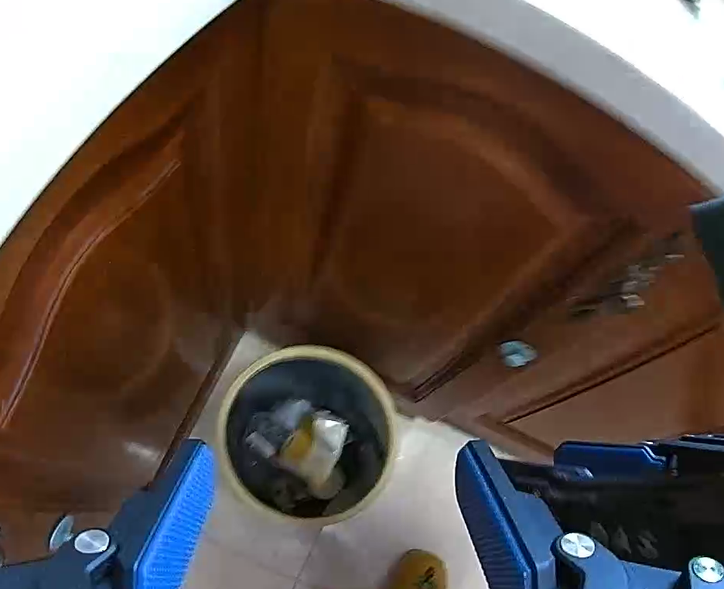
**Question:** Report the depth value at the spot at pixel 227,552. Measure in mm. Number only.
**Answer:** 701

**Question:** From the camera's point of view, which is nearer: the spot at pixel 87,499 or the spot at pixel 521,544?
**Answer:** spot at pixel 521,544

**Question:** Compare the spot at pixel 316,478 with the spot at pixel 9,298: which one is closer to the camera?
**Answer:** spot at pixel 9,298

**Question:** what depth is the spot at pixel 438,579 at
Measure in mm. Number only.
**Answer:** 717

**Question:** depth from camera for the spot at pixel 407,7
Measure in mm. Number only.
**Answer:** 239

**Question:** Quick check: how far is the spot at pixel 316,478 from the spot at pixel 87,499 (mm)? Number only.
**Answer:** 402

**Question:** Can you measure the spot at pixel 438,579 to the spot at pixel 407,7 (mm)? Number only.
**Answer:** 818

